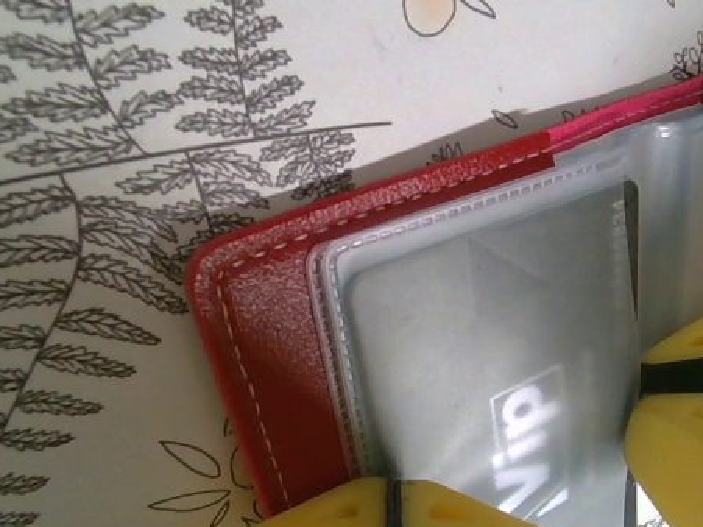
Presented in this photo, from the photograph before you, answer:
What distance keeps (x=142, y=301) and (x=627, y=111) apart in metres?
0.084

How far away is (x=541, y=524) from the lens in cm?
11.1

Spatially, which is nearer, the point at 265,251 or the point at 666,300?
the point at 265,251

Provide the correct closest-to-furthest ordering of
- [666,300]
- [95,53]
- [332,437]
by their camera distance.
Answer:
[95,53] < [332,437] < [666,300]

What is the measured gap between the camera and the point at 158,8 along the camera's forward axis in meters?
0.065

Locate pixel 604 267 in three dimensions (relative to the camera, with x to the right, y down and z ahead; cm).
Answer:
(4.4, 0.1, 10.3)

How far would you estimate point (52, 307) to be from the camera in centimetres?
6.8

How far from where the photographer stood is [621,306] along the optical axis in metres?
0.108

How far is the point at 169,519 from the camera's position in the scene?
0.269 ft

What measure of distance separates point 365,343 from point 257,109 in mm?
34

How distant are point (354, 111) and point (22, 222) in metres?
0.041

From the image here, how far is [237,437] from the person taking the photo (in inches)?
3.16

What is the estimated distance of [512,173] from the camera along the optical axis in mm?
92

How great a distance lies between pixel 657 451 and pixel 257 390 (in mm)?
72

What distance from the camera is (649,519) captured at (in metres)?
0.156

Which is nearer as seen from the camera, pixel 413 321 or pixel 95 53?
pixel 95 53

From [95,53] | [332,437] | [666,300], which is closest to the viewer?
[95,53]

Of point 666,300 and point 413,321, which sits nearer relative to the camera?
point 413,321

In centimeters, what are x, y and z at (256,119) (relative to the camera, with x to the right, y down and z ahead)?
(-1.1, -1.7, 7.4)

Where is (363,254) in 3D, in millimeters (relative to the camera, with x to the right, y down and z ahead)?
(2, -1, 80)

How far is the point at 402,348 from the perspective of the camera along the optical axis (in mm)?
87
